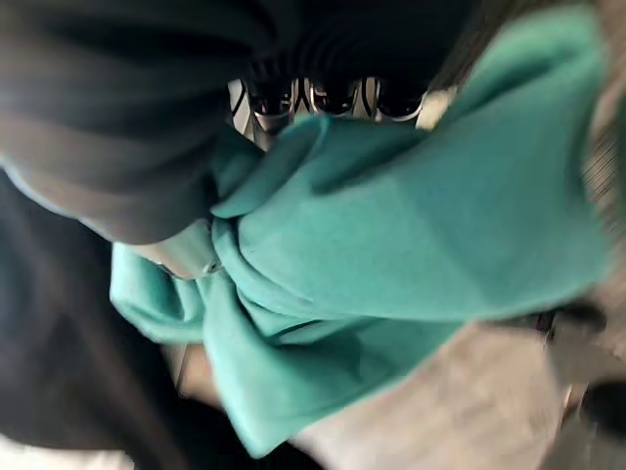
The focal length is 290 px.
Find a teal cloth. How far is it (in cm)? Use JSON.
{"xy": [366, 237], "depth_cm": 7.8}
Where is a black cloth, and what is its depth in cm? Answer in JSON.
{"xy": [113, 97], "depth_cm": 4.8}
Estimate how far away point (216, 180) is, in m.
0.09
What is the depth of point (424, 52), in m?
0.07
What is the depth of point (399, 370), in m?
0.10
